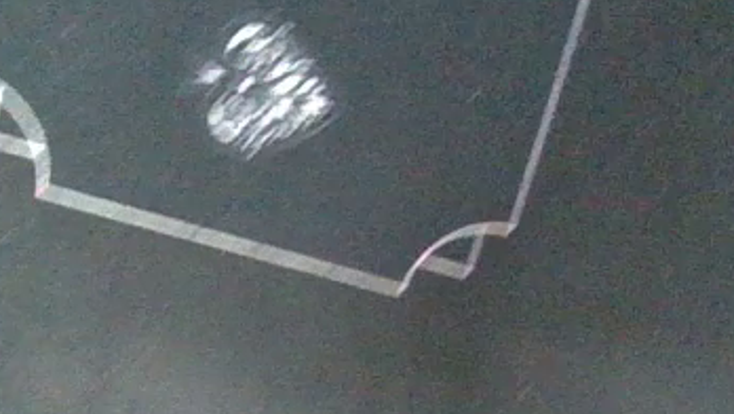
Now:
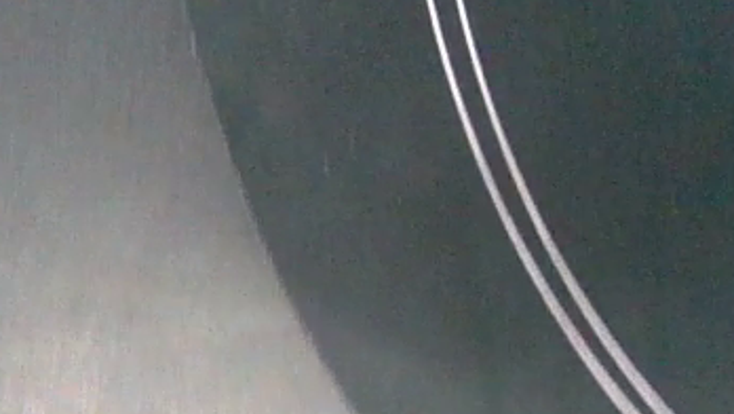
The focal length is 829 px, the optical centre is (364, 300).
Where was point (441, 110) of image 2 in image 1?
out of view
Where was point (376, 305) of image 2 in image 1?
out of view
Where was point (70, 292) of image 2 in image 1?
out of view
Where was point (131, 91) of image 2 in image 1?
out of view
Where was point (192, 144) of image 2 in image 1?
out of view
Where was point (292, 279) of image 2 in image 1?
out of view
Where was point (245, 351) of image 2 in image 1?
out of view
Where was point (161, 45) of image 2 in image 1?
out of view
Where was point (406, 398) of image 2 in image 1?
out of view
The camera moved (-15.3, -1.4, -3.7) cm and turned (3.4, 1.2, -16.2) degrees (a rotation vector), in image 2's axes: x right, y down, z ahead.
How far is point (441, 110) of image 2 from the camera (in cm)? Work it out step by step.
In image 1: out of view, so can't triangulate
Depth by eye ~ 15.8 cm
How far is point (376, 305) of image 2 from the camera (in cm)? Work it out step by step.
In image 1: out of view, so can't triangulate
Depth by eye ~ 16.4 cm
